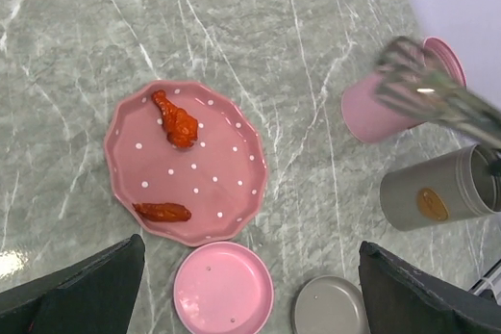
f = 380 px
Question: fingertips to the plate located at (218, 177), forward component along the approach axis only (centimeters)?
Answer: 23.5

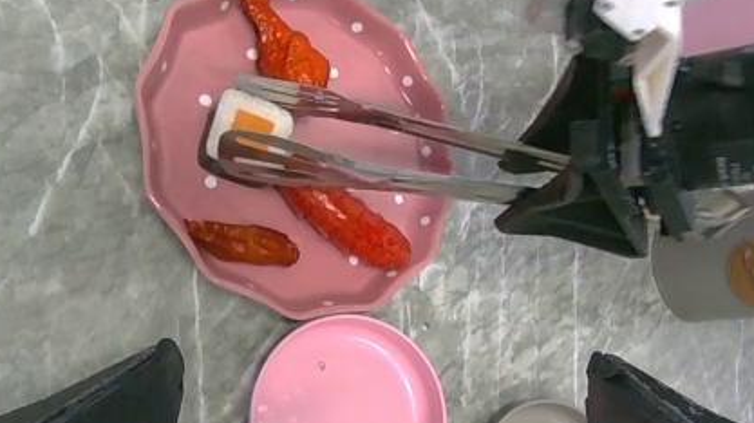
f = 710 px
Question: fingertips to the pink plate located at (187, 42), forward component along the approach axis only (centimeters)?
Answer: 25.1

